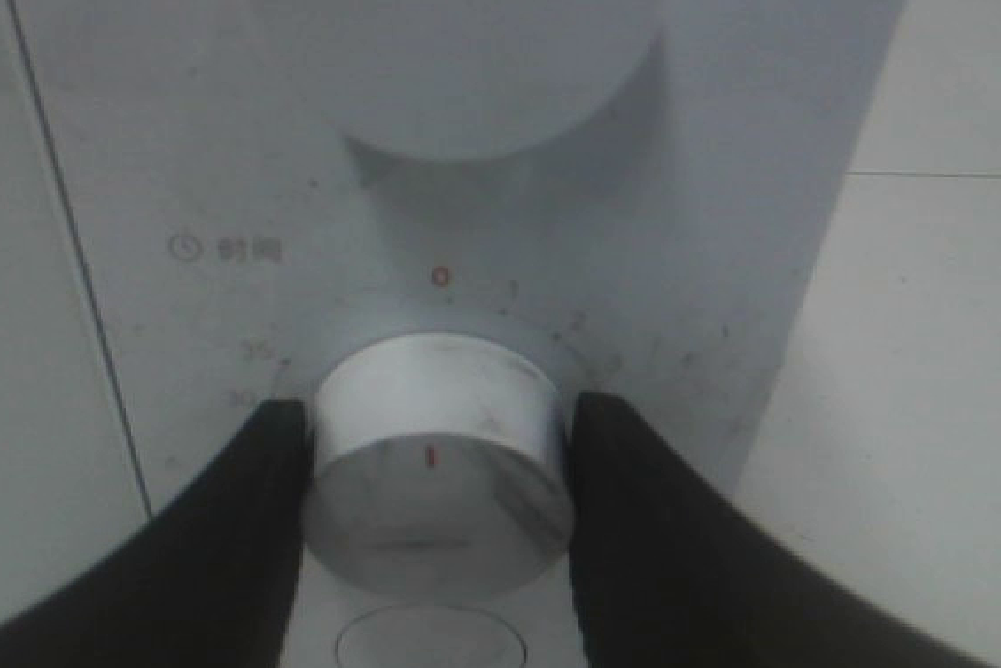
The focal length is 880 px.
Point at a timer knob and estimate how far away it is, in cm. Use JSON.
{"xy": [434, 470], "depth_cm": 10.9}
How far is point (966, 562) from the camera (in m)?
0.239
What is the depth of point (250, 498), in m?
0.089
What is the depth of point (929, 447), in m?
0.272
